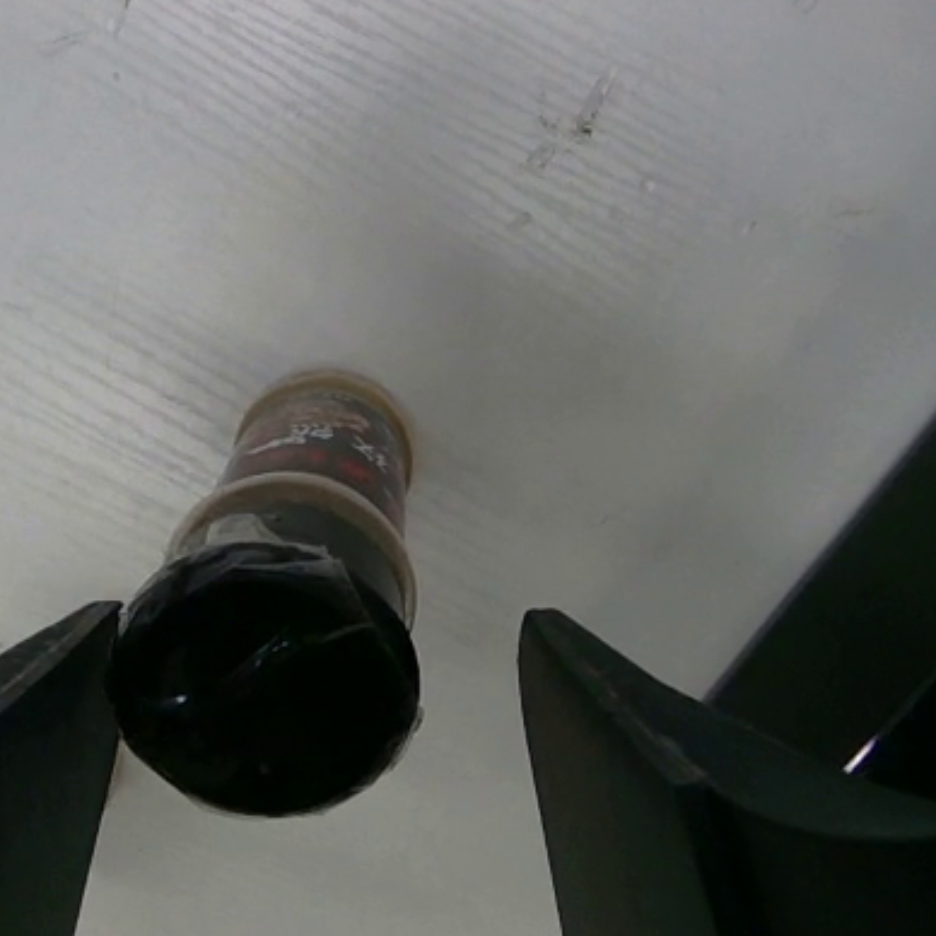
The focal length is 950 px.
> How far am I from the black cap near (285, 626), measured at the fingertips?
1.3 in, roughly.
